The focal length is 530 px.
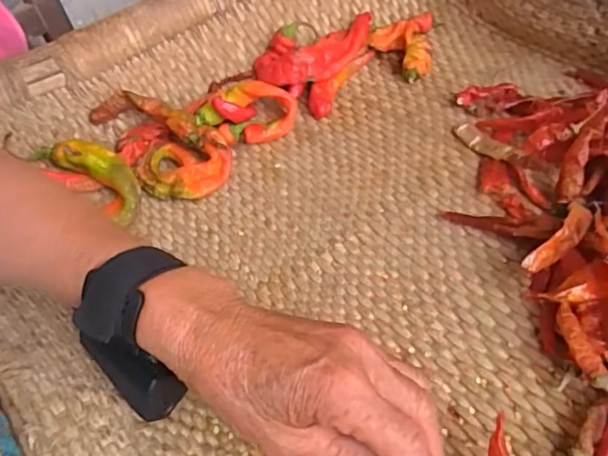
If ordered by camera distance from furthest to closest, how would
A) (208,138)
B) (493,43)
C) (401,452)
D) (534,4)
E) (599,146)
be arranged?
(493,43), (534,4), (208,138), (599,146), (401,452)

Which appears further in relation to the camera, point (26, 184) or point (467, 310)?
point (467, 310)

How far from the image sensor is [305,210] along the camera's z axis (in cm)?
42.6

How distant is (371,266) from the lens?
38.0 cm

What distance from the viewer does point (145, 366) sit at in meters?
0.282

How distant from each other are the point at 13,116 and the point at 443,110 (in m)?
0.384

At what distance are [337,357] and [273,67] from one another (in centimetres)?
34.8

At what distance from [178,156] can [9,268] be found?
8.05 inches

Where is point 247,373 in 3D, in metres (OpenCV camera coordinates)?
(-0.025, 0.065, 0.234)

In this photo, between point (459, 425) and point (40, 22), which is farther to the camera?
point (40, 22)

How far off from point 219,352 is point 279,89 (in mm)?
310

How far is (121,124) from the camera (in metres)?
0.489

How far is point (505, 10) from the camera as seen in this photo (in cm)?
52.9

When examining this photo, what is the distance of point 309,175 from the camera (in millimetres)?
454

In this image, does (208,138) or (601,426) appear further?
(208,138)

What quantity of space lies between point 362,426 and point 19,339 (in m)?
0.238

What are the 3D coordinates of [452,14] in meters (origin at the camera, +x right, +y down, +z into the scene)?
(0.161, -0.233, 0.583)

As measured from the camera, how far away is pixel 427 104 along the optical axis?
0.503m

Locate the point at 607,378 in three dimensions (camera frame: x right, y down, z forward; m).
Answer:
(0.160, 0.080, 0.286)

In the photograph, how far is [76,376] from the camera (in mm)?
323

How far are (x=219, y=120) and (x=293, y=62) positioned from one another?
8.8 cm

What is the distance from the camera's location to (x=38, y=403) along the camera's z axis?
12.07 inches

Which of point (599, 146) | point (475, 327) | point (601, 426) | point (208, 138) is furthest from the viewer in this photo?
point (208, 138)
